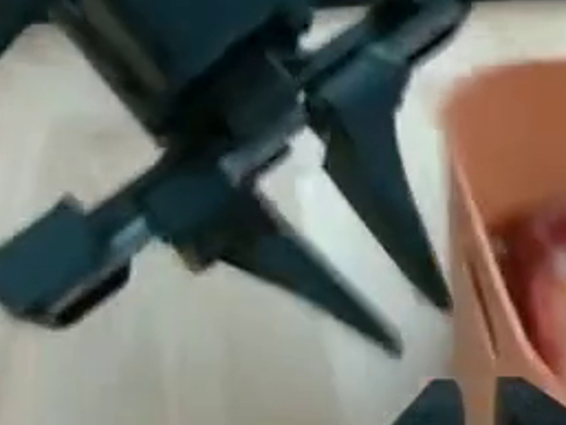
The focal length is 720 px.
Which one is less deep in the scene, the point at (x=520, y=117) or the point at (x=221, y=58)?

Looks like the point at (x=221, y=58).

Looking at this photo, what's the depth of the point at (x=421, y=181)? I need it in centimetres. A rough figure will do.

About 41 cm.

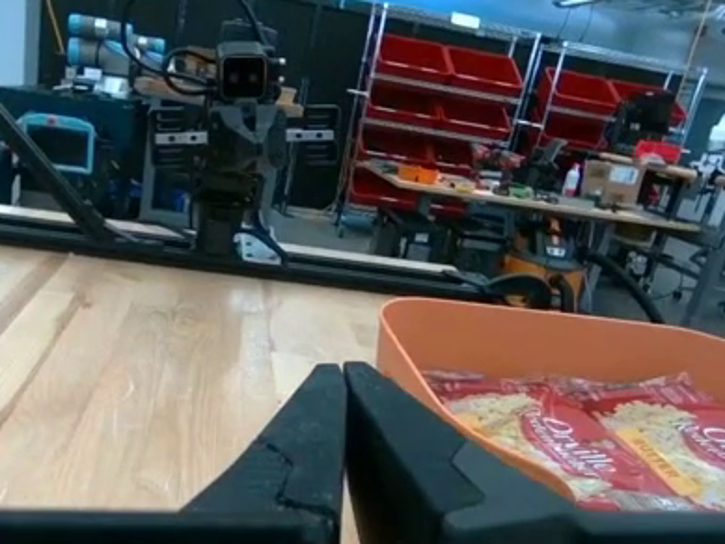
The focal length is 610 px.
Which one is less deep in the scene, the point at (x=241, y=444) or the point at (x=703, y=17)?

Looks like the point at (x=241, y=444).

Looking at this photo, what's the depth of the point at (x=615, y=274)? I need it in centimetres. A rough figure will do.

About 323 cm.

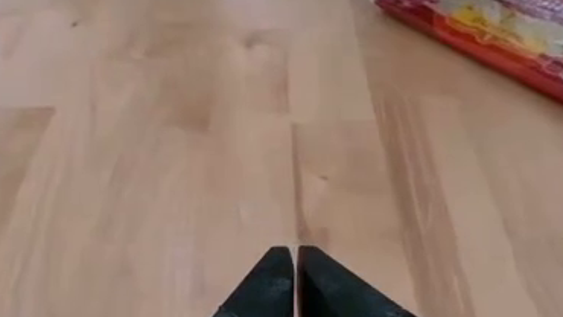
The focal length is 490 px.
Which one is less deep in the scene, the point at (x=187, y=78) or the point at (x=422, y=265)?

Looks like the point at (x=422, y=265).

Looking at this photo, what's the depth of the point at (x=525, y=9)? I need it in centimetres. A rough figure will do.

About 33 cm.

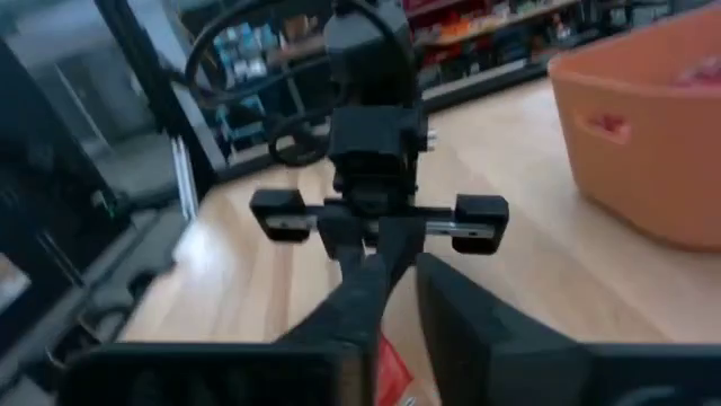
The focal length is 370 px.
Which one is less deep in the scene, the point at (x=312, y=380) or the point at (x=528, y=159)?

Looks like the point at (x=312, y=380).

Looking at this photo, what's the depth of the point at (x=227, y=65)? I need it in centimetres. A rough figure will do.

About 243 cm.

